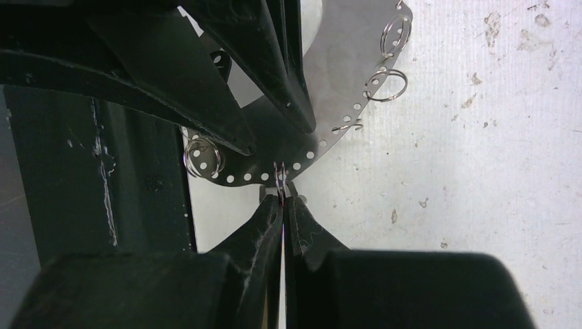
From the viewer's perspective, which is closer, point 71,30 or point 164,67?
point 71,30

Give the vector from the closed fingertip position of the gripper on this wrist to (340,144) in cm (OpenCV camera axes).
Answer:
(4.1, -3.3, 7.1)

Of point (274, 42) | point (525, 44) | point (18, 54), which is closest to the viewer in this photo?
point (18, 54)

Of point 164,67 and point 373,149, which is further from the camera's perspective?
point 373,149

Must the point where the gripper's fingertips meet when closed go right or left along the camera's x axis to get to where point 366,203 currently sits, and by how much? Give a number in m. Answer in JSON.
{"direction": "right", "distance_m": 0.062}

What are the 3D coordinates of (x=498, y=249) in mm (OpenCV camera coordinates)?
(160, 66, 225)

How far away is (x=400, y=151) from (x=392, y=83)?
0.160 feet

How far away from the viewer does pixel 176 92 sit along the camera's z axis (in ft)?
0.370

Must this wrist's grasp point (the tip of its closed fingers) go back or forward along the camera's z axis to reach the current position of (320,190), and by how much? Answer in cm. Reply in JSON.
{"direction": "forward", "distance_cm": 7.7}

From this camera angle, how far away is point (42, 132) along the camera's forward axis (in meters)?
0.233

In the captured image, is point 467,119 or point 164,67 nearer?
point 164,67

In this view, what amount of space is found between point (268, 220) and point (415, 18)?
18.2cm

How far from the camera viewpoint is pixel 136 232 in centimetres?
24.1

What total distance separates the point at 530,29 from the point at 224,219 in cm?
25.7

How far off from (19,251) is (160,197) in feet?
0.449

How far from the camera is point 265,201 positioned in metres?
0.130

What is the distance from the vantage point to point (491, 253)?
22.6 cm

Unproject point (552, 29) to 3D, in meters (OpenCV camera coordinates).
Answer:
(0.178, -0.091, 0.200)

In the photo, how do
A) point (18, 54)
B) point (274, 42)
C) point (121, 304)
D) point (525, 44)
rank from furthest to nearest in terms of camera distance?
point (525, 44) > point (274, 42) > point (18, 54) > point (121, 304)

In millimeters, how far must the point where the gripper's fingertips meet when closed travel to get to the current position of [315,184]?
80

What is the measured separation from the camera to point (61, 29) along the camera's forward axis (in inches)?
3.19

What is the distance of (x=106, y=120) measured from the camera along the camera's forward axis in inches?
8.98

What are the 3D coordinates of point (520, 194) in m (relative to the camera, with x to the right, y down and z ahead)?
(0.171, 0.023, 0.218)

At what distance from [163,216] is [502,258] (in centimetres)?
26.6

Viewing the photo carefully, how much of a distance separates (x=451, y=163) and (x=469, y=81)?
59 mm

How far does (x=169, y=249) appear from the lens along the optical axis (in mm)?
242

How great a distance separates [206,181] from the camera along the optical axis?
0.231 m
